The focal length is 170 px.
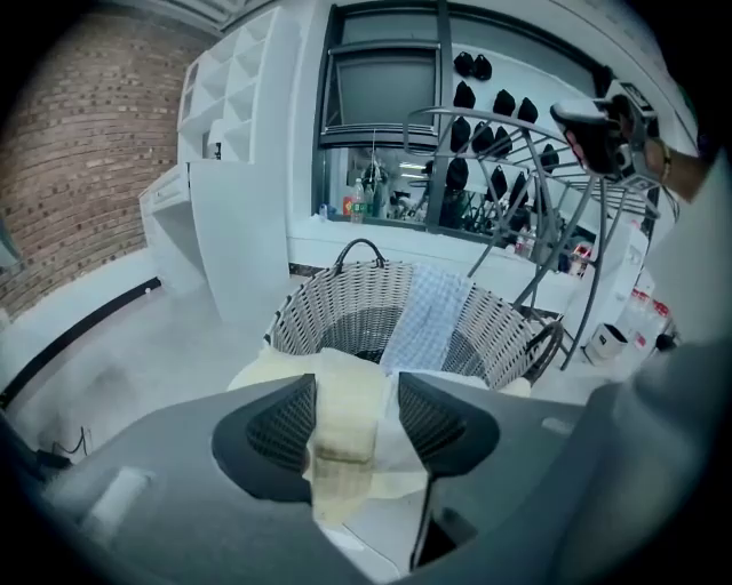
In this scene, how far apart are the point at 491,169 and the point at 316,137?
1.303 metres

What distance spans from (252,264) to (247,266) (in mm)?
33

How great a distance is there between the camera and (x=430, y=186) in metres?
1.055

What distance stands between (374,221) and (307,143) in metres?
0.771

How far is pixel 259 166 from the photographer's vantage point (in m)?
0.715

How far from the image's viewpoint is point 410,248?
99.6 centimetres

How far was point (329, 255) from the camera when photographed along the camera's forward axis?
3.787 ft

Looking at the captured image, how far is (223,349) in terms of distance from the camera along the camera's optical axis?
0.625 m

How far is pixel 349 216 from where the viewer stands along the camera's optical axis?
51.78 inches

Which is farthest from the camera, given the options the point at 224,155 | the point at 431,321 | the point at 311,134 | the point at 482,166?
the point at 311,134

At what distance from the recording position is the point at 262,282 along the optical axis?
95.8 cm

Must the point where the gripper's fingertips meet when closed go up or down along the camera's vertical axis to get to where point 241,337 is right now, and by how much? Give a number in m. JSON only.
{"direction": "down", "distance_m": 0.177}

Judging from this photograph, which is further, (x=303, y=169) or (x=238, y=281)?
(x=303, y=169)

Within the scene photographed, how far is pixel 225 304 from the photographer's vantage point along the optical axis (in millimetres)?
725

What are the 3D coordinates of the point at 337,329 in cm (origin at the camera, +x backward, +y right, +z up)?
(-42.1, -5.8, -10.3)

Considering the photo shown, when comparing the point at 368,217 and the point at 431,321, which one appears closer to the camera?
the point at 431,321

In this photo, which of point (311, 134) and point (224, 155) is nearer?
point (224, 155)

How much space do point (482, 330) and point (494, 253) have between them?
2.615ft

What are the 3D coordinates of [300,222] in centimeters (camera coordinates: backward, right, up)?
(-119.2, -44.9, 48.9)

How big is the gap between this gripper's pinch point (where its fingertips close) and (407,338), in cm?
39.5

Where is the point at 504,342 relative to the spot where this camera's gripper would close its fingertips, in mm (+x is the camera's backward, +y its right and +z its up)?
(-183, 293, -60)

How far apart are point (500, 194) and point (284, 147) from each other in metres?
1.473

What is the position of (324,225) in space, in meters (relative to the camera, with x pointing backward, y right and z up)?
(-1.244, -0.278, 0.473)

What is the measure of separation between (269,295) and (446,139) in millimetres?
1532

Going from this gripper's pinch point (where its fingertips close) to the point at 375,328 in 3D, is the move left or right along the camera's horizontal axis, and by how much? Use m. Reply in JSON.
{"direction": "right", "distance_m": 0.034}

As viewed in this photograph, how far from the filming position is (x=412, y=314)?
46.3cm

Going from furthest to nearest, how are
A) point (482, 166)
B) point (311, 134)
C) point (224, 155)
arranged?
1. point (311, 134)
2. point (224, 155)
3. point (482, 166)
